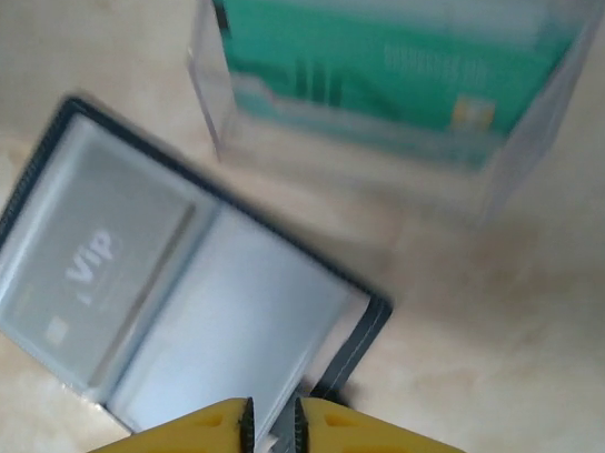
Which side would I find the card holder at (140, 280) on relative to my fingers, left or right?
Left
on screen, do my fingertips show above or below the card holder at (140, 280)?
Below
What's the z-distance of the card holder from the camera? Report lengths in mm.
169 millimetres
